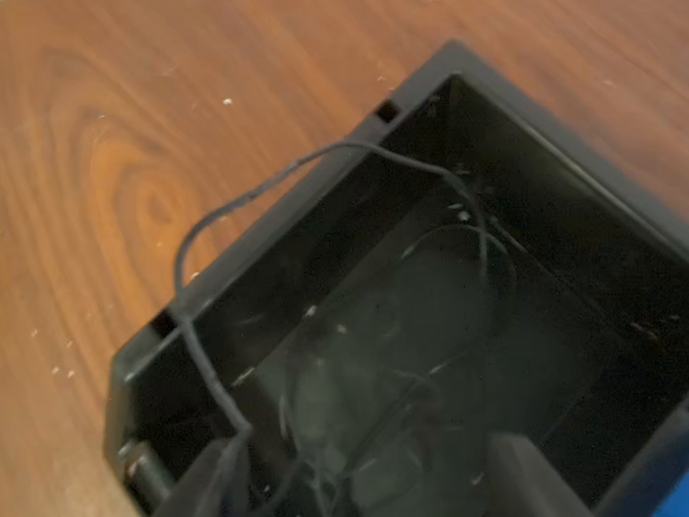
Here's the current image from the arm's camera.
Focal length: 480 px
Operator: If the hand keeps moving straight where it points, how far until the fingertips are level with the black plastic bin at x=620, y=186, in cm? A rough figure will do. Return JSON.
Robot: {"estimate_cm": 7}
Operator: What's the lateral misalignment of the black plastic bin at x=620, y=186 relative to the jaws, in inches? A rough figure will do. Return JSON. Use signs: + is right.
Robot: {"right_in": 3}
